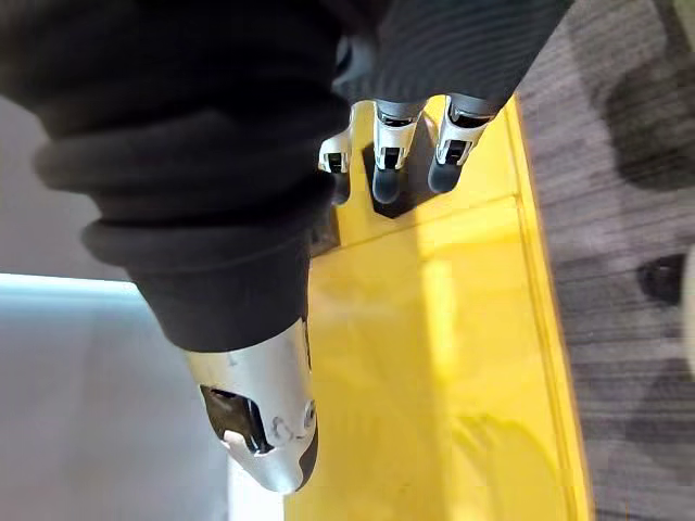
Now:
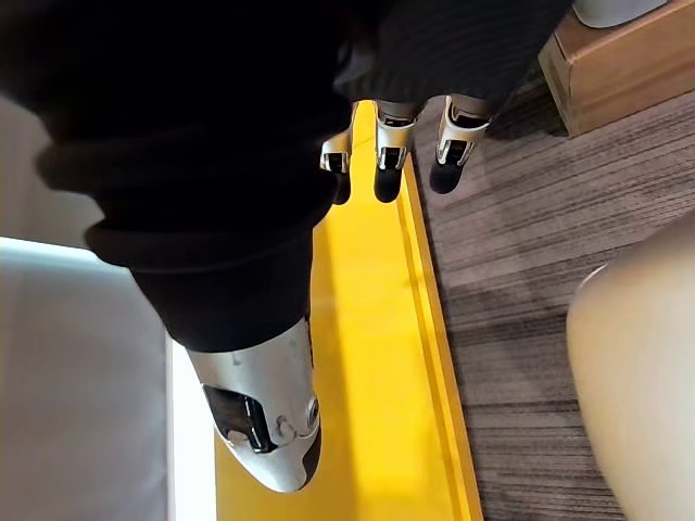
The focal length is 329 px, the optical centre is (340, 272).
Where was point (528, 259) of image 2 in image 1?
[679, 343]
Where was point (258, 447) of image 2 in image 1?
on the gripper
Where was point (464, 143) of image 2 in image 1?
on the gripper
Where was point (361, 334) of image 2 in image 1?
[475, 449]
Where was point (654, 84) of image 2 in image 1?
out of view
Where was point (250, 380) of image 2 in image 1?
on the gripper
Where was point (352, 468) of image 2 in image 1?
out of view
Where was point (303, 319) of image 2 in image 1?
on the gripper
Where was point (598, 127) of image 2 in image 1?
out of view
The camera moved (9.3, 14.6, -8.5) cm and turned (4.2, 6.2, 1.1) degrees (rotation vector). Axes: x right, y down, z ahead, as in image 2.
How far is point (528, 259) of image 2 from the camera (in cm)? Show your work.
Match in image 1: (679, 343)
Lens distortion: small
With the camera's turn undone = (679, 343) rotated by (-4.2, -6.2, -1.1) degrees = (619, 355)
Shift in y = 355 - 259 = 96 px
Pixels from centre = 355 - 272 = 83 px
Depth = (focal length * move down - pixels from centre * move ahead) / shift = (329 * 14.6 - 83 * (-8.5)) / 96 = (4803.4 - (-705.5)) / 96 = 5508.9 / 96 = 57.4 cm
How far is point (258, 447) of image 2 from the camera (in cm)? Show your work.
Match in image 1: it moves with the camera, so can't triangulate
Estimated depth ≈ 7.2 cm
